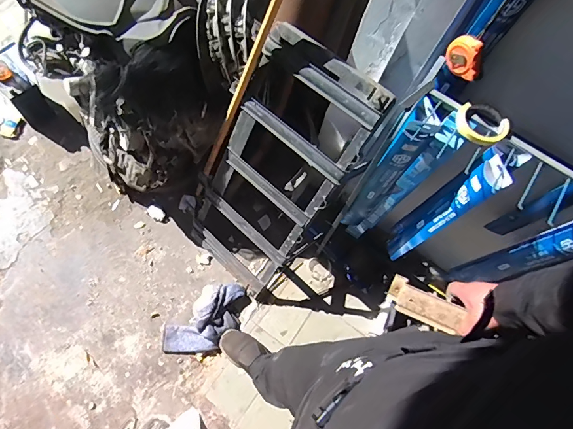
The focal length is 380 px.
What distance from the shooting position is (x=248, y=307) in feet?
4.660

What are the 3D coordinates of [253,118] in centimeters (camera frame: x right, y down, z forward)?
(-10.0, -28.3, 111.7)

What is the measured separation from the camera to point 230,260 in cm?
139.4

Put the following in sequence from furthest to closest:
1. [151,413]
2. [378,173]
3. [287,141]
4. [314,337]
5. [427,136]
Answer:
[314,337] → [151,413] → [287,141] → [378,173] → [427,136]

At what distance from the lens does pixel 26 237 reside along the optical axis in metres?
1.388

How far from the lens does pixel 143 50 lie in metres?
1.024

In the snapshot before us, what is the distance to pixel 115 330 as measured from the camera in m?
1.321

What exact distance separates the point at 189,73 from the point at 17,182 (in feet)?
3.013

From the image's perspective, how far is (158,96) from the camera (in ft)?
3.680

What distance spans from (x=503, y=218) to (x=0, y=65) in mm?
1817

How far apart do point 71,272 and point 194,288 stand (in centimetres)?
46.7

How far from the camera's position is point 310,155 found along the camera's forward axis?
105.7cm

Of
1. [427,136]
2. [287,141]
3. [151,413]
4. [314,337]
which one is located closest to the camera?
[427,136]

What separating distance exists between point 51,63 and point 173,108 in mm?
622

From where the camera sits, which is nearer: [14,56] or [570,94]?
[570,94]

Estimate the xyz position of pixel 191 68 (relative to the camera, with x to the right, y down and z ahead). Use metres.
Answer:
(-0.286, -0.435, 1.112)

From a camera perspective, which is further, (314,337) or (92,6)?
(314,337)

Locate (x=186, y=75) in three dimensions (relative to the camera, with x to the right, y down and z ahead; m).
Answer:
(-0.302, -0.419, 1.119)

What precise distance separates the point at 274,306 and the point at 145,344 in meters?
0.487

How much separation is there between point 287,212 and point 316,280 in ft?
1.423

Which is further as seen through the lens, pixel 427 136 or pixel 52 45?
pixel 52 45

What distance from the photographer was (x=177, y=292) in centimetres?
140.5

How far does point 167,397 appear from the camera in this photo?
127.0 cm
